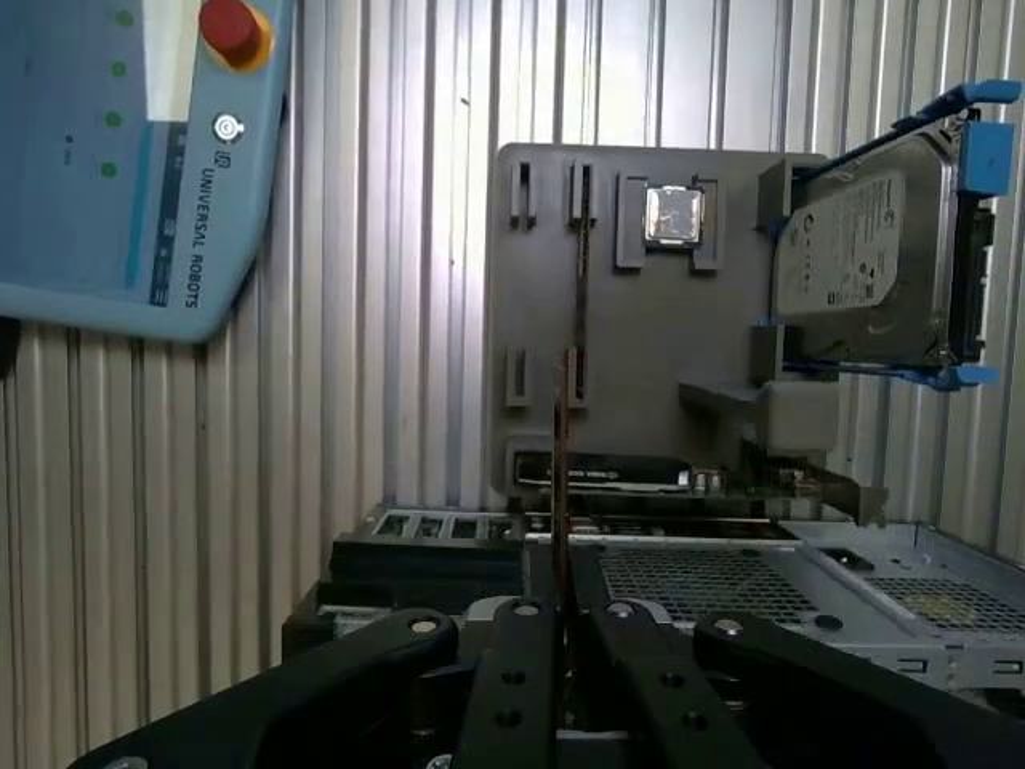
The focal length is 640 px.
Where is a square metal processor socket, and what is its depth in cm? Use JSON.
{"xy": [675, 209], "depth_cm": 37.4}
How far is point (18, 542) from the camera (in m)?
0.404
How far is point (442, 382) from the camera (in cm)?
39.6
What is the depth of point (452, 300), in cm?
39.3
